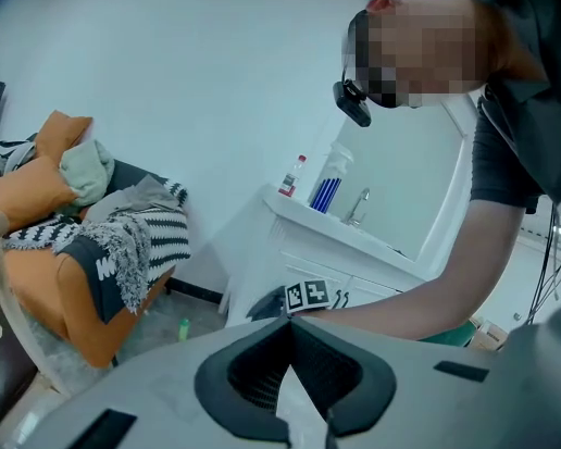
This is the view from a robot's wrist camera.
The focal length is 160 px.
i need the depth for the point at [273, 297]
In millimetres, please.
roughly 452 millimetres

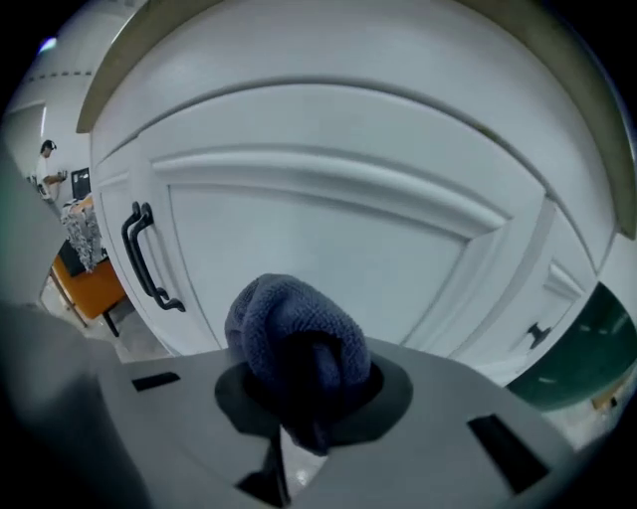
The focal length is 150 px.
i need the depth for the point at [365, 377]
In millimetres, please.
roughly 57 millimetres

